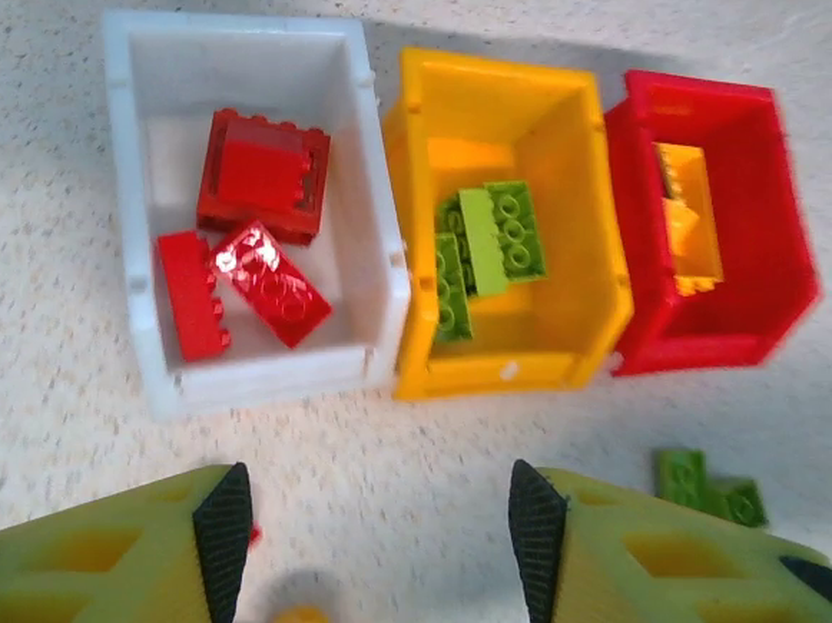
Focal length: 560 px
In the camera view, does sliding the small red square plastic brick at (248,258) away from the green brick at (514,215) mean moving it left or right?

left

Would pushing the green brick at (514,215) to the left, as seen from the camera, move it toward the small red square plastic brick at (248,258)?

yes

